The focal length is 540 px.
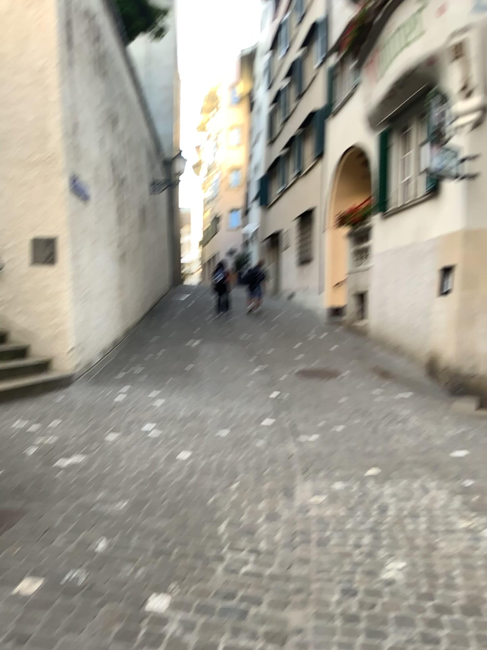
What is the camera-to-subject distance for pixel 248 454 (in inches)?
165

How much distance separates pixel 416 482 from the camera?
3754 mm

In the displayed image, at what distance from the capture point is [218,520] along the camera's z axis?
3143 millimetres

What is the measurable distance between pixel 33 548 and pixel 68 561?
0.78 feet

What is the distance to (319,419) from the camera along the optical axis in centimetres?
493

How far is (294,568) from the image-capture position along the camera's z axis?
2.63m

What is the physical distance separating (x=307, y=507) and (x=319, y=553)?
0.58 m

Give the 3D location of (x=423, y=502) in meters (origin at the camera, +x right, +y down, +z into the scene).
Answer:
(1.16, 1.18, 3.44)

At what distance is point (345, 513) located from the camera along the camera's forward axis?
10.9 ft

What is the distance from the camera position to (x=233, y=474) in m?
3.82

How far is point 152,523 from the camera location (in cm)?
303

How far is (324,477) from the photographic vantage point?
384cm

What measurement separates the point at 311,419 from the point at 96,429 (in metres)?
1.97

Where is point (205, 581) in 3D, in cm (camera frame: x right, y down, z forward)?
(-17, 121, 248)

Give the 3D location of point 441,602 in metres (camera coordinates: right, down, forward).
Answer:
(0.87, 1.24, 2.35)

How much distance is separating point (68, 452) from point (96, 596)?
6.74 ft
